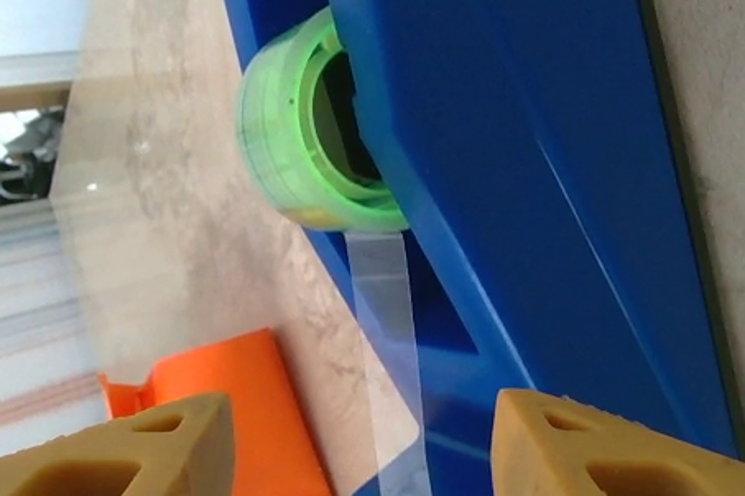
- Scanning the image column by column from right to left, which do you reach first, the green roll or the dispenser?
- The dispenser.
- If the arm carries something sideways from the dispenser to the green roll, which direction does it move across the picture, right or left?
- Left.
